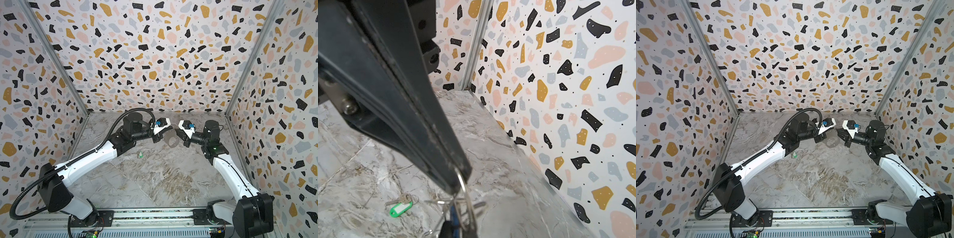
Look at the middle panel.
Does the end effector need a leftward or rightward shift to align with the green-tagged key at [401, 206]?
Left.
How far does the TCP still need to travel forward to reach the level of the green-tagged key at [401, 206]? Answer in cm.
Approx. 23.5 cm.
